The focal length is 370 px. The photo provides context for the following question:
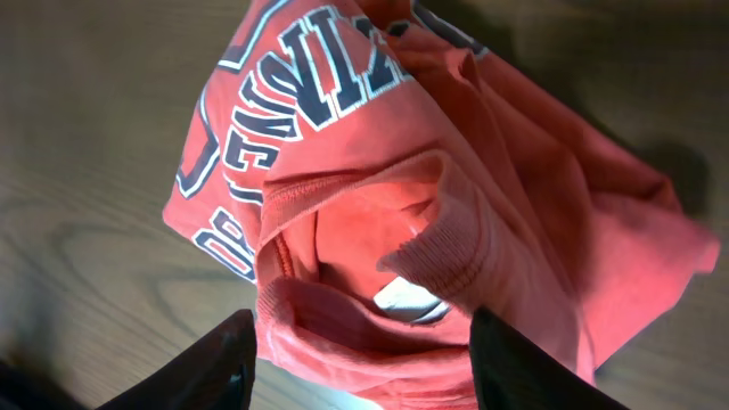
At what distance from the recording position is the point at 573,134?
0.165 metres

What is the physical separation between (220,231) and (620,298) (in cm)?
18.5

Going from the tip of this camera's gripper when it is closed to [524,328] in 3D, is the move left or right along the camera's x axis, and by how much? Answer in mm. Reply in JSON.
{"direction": "right", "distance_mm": 52}

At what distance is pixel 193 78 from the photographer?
24.4 centimetres

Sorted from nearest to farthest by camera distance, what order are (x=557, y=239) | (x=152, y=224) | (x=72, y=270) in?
(x=557, y=239) < (x=152, y=224) < (x=72, y=270)

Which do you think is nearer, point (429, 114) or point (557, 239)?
point (429, 114)

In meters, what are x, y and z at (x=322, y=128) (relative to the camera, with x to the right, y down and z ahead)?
(-0.013, -0.026, 0.128)

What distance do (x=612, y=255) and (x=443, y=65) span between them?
0.312ft

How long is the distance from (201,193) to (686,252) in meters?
0.209

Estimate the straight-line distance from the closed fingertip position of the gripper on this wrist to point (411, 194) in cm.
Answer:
5.9

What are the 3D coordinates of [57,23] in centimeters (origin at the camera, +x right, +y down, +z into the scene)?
(-23.1, -13.7, 27.9)

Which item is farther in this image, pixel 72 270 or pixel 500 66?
pixel 72 270

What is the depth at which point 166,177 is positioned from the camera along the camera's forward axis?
0.868 ft

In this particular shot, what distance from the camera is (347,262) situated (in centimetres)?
15.9

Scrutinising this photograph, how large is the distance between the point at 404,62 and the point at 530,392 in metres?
0.122

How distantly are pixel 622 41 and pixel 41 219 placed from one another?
17.27 inches

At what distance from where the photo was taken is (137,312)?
29.8 centimetres

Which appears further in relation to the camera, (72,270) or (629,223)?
(72,270)

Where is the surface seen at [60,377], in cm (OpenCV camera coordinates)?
(-28.7, 16.7, 35.0)

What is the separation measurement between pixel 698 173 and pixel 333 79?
0.164 meters

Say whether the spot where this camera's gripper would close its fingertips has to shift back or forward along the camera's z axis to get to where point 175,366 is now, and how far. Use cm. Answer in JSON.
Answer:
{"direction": "back", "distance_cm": 2.9}

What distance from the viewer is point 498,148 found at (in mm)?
148

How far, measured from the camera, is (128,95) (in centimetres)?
26.6

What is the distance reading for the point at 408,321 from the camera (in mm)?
150

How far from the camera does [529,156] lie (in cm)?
16.3

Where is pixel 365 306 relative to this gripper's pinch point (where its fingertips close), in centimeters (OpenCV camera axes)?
(0.2, 0.9, 6.1)

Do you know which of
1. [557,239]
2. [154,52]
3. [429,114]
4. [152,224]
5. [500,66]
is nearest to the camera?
[429,114]
